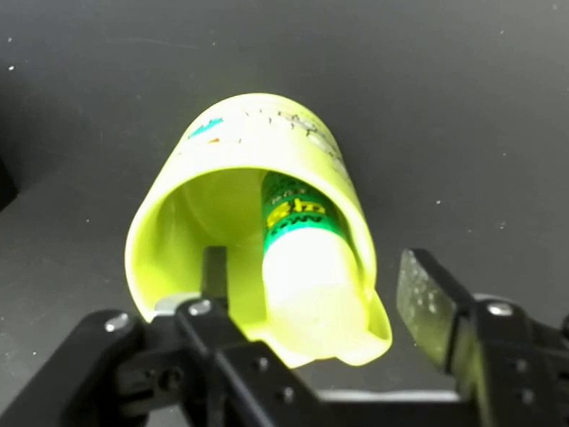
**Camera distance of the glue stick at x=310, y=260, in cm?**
17.6 cm

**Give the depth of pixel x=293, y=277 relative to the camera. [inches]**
6.9 in

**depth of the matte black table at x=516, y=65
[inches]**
10.0 in

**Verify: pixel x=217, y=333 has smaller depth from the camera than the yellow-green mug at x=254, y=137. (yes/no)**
yes

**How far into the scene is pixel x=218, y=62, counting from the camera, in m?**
0.250 m

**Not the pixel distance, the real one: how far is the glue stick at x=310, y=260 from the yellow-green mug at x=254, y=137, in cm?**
4.7 cm

